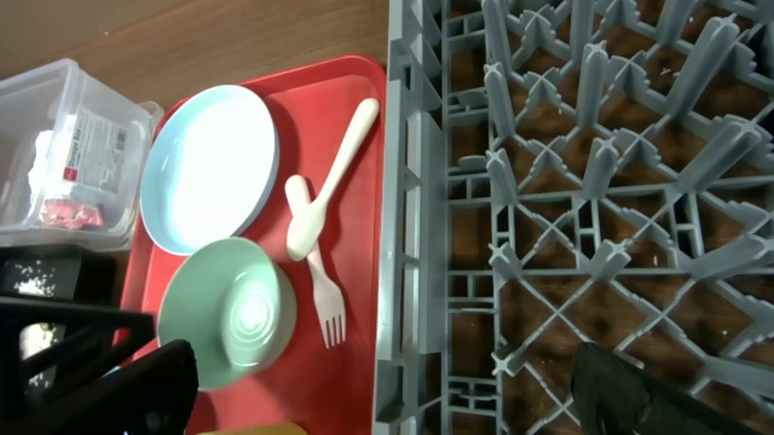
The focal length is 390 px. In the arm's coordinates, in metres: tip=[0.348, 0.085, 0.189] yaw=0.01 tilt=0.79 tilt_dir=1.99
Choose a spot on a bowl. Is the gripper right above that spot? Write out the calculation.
Bowl: at (213, 157)
Spot straight below the gripper: (489, 340)
Error right in the image ≈ -0.280 m
Error up in the image ≈ 0.184 m
Image right, in the arm's axes = (cos(yaw), sin(yaw)) = (cos(0.01), sin(0.01)) = (1.000, 0.010)
Image up, in the arm's axes = (-sin(yaw), cos(yaw)) = (-0.010, 1.000)
Move = error right · image right + error up · image up = -0.280 · (1.000, 0.010) + 0.184 · (-0.010, 1.000) = (-0.282, 0.181) m
New position = tip + move = (0.348, 0.085) + (-0.282, 0.181) = (0.066, 0.266) m
Distance to move = √((-0.282)² + 0.181²) = 0.335 m
Lined up (within 0.02 m)? 0.335 ≥ 0.02, so no
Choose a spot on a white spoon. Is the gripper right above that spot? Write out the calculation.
White spoon: at (307, 222)
Spot straight below the gripper: (489, 340)
Error right in the image ≈ -0.144 m
Error up in the image ≈ 0.093 m
Image right, in the arm's axes = (cos(yaw), sin(yaw)) = (cos(0.01), sin(0.01)) = (1.000, 0.010)
Image up, in the arm's axes = (-sin(yaw), cos(yaw)) = (-0.010, 1.000)
Move = error right · image right + error up · image up = -0.144 · (1.000, 0.010) + 0.093 · (-0.010, 1.000) = (-0.145, 0.092) m
New position = tip + move = (0.348, 0.085) + (-0.145, 0.092) = (0.203, 0.177) m
Distance to move = √((-0.145)² + 0.092²) = 0.172 m
Lined up (within 0.02 m)? 0.172 ≥ 0.02, so no
